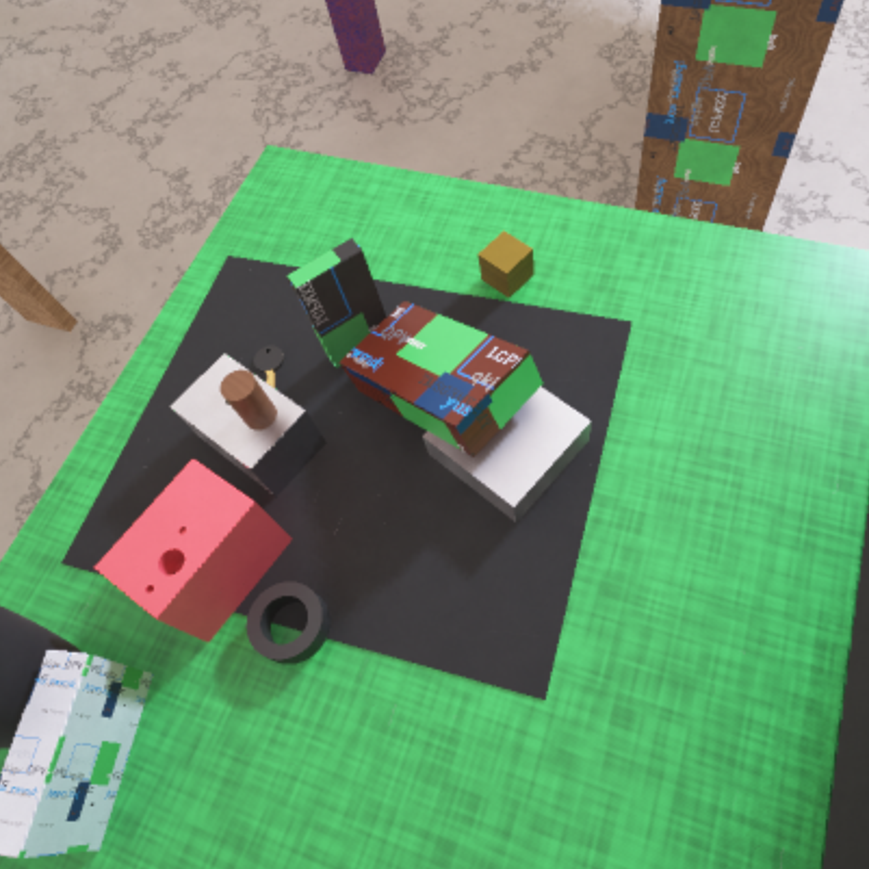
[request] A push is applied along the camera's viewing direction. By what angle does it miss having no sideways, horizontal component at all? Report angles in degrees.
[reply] 29°
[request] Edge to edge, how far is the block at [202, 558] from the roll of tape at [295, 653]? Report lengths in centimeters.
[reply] 1.7 cm
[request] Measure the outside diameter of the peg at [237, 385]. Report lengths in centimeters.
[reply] 2.4 cm
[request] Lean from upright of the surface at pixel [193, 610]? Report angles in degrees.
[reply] 0°
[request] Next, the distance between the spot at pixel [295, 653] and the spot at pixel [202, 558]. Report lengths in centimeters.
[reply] 8.5 cm
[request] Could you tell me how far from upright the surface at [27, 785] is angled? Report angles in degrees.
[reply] 90°
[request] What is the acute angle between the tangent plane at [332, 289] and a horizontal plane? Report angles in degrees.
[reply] 90°
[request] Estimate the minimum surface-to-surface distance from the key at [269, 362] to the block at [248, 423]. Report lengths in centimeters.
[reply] 0.6 cm
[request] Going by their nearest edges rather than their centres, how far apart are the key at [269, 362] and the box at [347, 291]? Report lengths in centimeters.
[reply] 3.7 cm
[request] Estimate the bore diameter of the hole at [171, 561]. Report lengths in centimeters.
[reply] 1.7 cm
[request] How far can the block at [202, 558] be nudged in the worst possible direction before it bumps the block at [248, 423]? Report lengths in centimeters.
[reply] 1.8 cm
